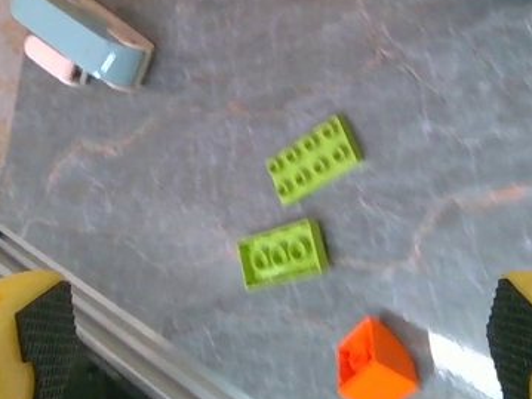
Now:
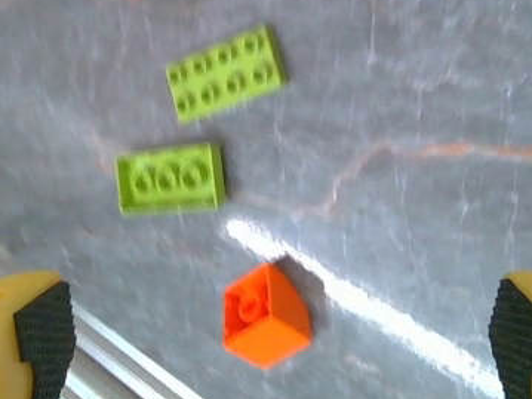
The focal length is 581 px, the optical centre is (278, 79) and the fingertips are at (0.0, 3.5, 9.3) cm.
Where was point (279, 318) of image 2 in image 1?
[382, 362]
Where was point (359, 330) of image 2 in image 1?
[459, 371]
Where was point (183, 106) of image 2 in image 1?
[283, 191]
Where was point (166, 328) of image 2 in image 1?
[297, 391]
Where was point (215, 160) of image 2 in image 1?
[315, 233]
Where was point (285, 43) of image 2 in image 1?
[357, 126]
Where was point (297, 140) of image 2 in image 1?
[379, 206]
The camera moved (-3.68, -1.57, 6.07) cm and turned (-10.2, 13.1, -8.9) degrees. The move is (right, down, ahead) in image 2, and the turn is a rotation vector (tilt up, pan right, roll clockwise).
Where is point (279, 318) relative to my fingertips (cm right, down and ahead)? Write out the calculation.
Match in image 1: (382, 362)
Lens distortion: small
Corrected for the turn = (382, 362) rotated by (10.2, -13.1, 8.9) degrees = (212, 243)
Disparity in y = 243 - 318 = -75 px
Pixels from centre = 243 - 79 = 164 px
Depth = (focal length · move down - pixels from centre · move ahead) / disparity = (581 · (-1.57) - 164 · 6.07) / (-75) = (-912.17 - 995.48) / (-75) = -1907.65 / (-75) = 25.4 cm
Right of the camera = (x - centre x) · depth / focal length = (279 - 278) · 25.4 / 581 = 0.0 cm
Down from the camera = (y - centre y) · depth / focal length = (318 - 79) · 25.4 / 581 = 10.4 cm
Offset = (right, down, depth) - fingertips = (0.0, 10.4, 25.4) - (0.0, 3.5, 9.3) = (0.0, 6.9, 16.1) cm
Between the fingers? no
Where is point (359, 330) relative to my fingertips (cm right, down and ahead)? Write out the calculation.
Match in image 1: (459, 371)
Lens distortion: small
Corrected for the turn = (459, 371) rotated by (10.2, -13.1, 8.9) degrees = (279, 255)
Disparity in x = 279 - 359 = -80 px
Pixels from centre = 279 - 278 = 1 px
Depth = (focal length · move right - pixels from centre · move ahead) / disparity = (581 · (-3.68) - 1 · 6.07) / (-80) = (-2138.08 - 6.07) / (-80) = -2144.15 / (-80) = 26.8 cm
Right of the camera = (x - centre x) · depth / focal length = (359 - 278) · 26.8 / 581 = 3.7 cm
Down from the camera = (y - centre y) · depth / focal length = (330 - 79) · 26.8 / 581 = 11.6 cm
Offset = (right, down, depth) - fingertips = (3.7, 11.6, 26.8) - (0.0, 3.5, 9.3) = (3.7, 8.1, 17.5) cm
Between the fingers? no
